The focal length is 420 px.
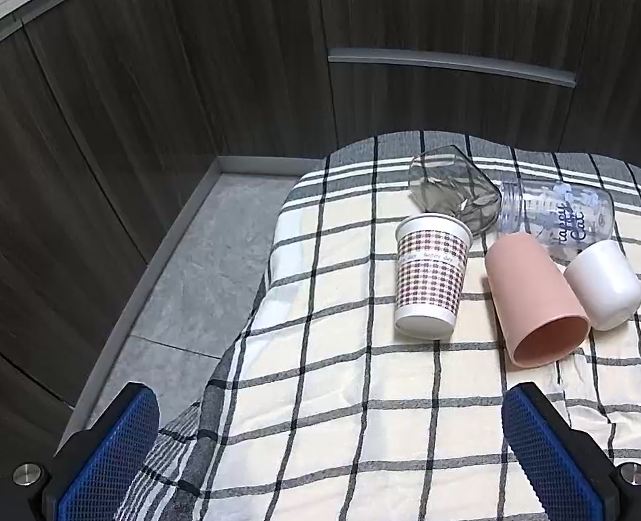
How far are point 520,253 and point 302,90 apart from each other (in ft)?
2.709

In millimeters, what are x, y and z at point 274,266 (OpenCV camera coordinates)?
(-48, 6, 435)

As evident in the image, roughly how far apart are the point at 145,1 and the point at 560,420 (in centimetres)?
105.1

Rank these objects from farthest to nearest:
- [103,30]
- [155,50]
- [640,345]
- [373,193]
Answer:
[155,50] → [103,30] → [373,193] → [640,345]

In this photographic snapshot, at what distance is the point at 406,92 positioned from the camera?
0.936m

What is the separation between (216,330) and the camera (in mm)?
961

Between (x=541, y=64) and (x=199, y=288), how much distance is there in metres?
1.000

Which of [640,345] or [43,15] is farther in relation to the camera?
[43,15]

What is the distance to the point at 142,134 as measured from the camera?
892mm

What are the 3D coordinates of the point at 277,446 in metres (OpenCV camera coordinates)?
(-0.035, 0.149, 0.310)

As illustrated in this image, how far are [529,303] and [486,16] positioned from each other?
0.727 metres

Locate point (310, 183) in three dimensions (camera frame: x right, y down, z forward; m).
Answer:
(-0.012, -0.096, 0.514)

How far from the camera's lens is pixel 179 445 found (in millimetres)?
294

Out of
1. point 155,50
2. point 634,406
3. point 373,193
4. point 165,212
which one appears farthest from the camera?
point 165,212

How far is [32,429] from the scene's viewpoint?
626 mm

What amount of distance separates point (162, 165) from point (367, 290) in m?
0.787

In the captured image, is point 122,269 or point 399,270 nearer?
point 399,270

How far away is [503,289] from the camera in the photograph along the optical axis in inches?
13.05

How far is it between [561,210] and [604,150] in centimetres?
74.6

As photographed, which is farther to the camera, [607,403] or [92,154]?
[92,154]

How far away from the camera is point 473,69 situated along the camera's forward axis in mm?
835

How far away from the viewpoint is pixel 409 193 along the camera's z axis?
0.484m

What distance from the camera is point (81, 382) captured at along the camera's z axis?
780 millimetres
